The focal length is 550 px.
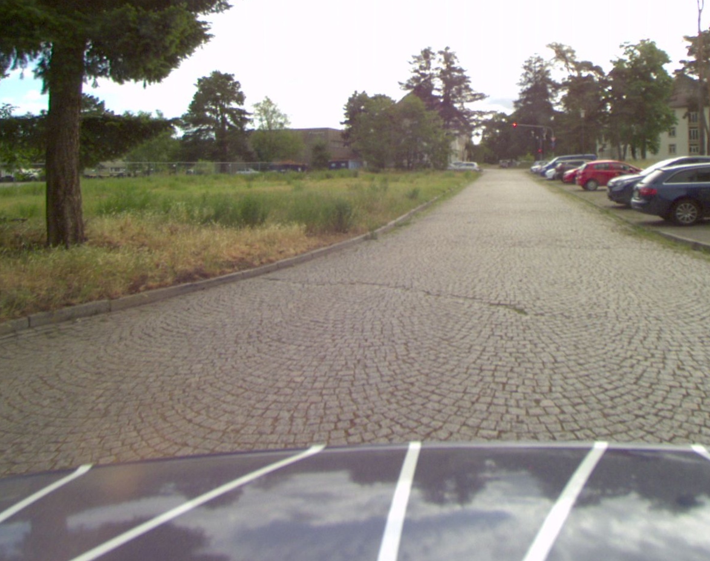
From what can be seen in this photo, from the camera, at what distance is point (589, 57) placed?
208ft

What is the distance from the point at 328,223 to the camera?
468 inches

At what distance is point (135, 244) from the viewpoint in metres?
10.1

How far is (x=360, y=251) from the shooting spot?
11355mm

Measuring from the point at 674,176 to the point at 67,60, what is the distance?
39.8 ft

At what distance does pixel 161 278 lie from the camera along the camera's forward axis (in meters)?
8.25

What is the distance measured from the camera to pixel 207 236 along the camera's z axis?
11.2 metres

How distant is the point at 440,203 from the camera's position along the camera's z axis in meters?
22.3

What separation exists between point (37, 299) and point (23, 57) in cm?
276

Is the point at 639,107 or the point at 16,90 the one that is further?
the point at 639,107

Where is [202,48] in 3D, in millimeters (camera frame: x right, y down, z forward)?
(-2457, -3782, 8716)

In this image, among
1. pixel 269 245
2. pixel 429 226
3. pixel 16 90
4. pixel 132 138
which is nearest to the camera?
pixel 16 90

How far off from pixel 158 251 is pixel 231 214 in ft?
15.3

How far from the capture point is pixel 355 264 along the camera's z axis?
9.74 m

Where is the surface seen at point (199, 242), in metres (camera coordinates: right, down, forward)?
(-2.95, -0.83, 11.18)

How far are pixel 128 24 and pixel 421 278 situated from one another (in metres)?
5.08

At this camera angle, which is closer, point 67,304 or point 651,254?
point 67,304

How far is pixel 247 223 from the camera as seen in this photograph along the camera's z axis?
13.3 metres

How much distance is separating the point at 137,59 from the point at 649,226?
38.8 ft

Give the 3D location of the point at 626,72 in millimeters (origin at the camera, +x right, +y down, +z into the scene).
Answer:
(32947, -24688, 59602)

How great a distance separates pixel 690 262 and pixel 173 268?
8.22 m

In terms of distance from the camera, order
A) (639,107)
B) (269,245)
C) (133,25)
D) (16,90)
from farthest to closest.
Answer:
(639,107)
(269,245)
(16,90)
(133,25)

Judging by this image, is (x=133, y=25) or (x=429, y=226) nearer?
(x=133, y=25)
